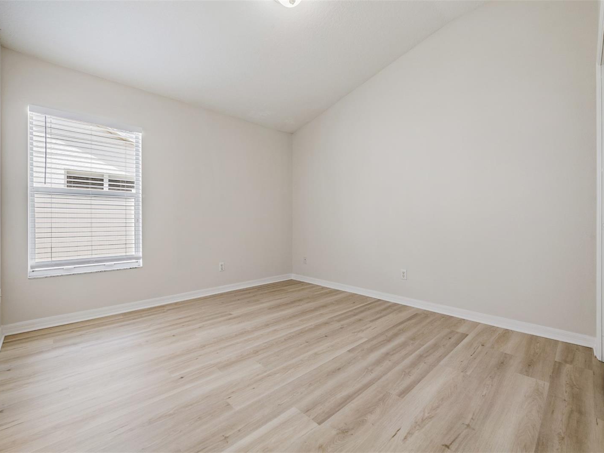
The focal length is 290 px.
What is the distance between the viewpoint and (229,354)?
225cm

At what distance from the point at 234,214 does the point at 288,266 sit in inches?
55.6

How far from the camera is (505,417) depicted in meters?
1.54

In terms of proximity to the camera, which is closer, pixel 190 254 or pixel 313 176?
pixel 190 254

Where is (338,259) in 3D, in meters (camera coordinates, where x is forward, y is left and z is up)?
(4.41, -0.54, -0.49)

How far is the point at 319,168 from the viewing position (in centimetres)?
467

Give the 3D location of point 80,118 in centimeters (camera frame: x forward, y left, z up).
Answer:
(302, 229, 112)

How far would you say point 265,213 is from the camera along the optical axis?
15.5 feet

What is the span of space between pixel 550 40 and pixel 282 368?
3.59 metres

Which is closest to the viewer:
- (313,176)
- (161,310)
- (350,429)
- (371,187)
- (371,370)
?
(350,429)

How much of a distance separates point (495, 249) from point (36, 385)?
3.84 m

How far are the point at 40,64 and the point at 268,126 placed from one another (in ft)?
9.07

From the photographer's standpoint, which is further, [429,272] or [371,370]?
[429,272]

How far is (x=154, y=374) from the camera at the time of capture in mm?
1952

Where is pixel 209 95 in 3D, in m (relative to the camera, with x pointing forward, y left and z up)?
(3.67, 1.16, 1.65)

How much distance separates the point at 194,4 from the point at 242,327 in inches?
113

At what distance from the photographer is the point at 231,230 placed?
4.28 metres

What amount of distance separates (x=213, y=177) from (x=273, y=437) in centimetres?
334

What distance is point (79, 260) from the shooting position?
3031 mm

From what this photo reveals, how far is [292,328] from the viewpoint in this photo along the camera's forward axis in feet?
9.15

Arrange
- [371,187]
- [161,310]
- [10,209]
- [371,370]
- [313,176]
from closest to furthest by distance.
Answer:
[371,370] < [10,209] < [161,310] < [371,187] < [313,176]

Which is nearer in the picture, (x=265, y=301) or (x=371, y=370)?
(x=371, y=370)

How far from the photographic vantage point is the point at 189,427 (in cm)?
145
